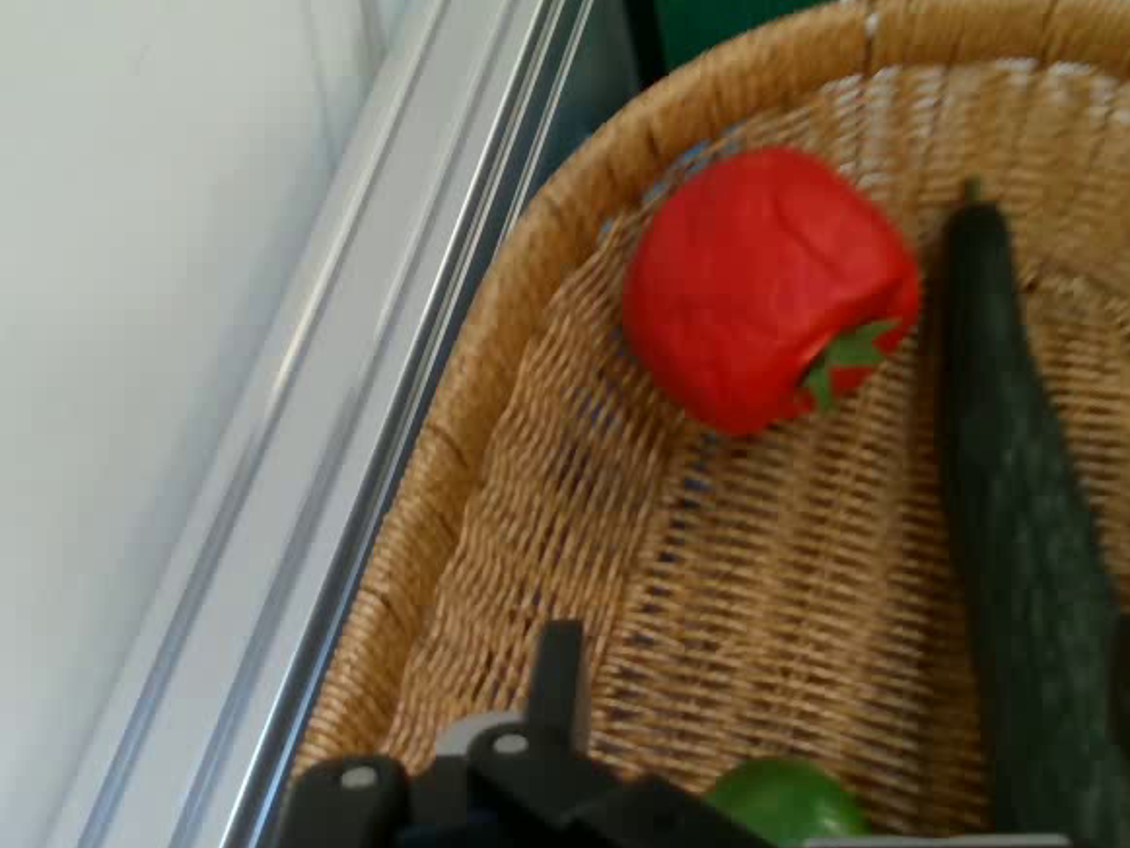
Prompt: Would you mind estimating how wide the red pepper near x=771, y=284 is? Roughly is fine. Answer in a sentence.
Response: That'd be about 71 millimeters.

Prompt: how far the red pepper near x=771, y=284 from the basket near x=759, y=584
Roughly is fine. Tell me briefly.
Response: Somewhere around 87 millimeters.

Prompt: Guess how far the basket near x=759, y=584 is from the lens. Roughly is fine. Tell me briefly.
Response: Roughly 330 millimeters from the viewpoint.

Prompt: what is distance of the red pepper near x=771, y=284 to the camera
Roughly is fine. Answer in a sentence.
Response: Its depth is about 293 millimeters.

